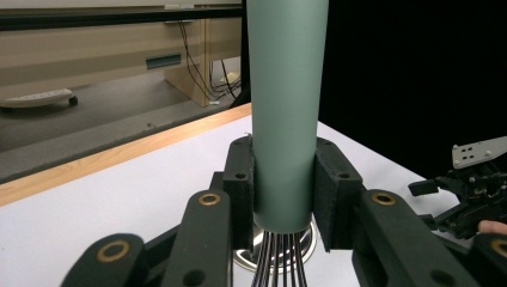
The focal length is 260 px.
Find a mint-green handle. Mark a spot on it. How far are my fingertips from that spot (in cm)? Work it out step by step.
Where the fingertips would meet: pixel (275, 160), depth ≈ 11.4 cm
Mint-green handle: pixel (287, 22), depth ≈ 7.2 cm
Ahead = object depth - fingertip depth = 7.2 - 11.4 = -4.2 cm
Right of the fingertips ≈ 0.0 cm
Down from the fingertips ≈ -4.1 cm
Straight-line distance = √(ahead² + right² + down²) = √((-4.2)² + 0.0² + (-4.1)²) = 5.9 cm
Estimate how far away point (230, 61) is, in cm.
231.2
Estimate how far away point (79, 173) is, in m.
0.453
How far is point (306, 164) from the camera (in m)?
0.089
